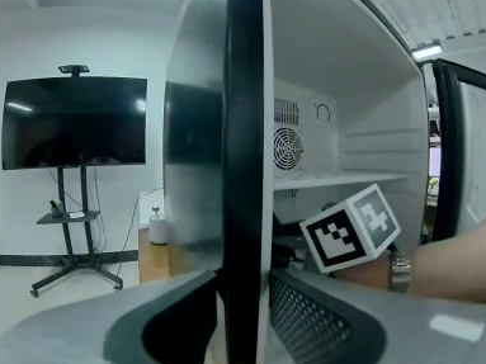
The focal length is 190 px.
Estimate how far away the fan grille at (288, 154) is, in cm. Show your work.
Physical span ~ 7.9 cm
Opposite edges: (288, 128), (288, 169)
Apparent span = 169 - 128 = 41 px
Distance from the camera = focal length * physical span / apparent span = 190 * 7.9 / 41 = 36.6 cm
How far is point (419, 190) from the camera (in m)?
0.282
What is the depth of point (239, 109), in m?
0.101
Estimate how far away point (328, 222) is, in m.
0.184
